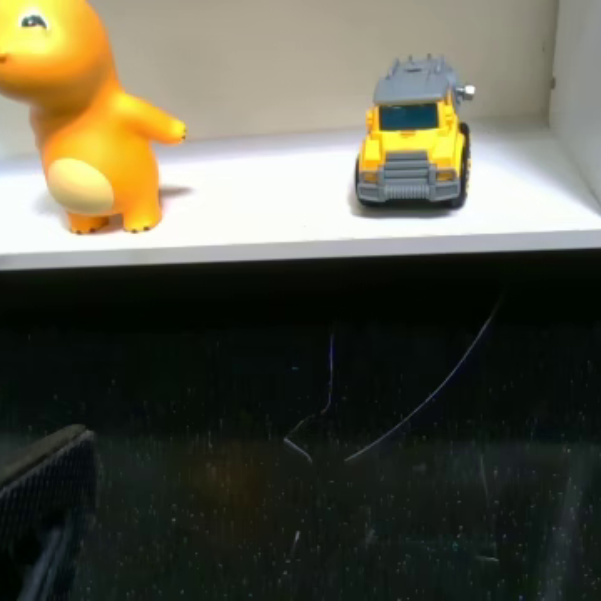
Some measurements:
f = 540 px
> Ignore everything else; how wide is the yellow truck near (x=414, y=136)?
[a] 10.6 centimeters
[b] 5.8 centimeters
b
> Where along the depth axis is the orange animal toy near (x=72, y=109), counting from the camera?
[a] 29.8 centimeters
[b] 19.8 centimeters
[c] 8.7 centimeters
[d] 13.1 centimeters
a
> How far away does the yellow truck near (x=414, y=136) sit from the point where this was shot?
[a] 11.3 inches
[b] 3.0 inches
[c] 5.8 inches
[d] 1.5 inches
a
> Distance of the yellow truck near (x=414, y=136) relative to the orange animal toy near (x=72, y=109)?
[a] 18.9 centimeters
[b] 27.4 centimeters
a
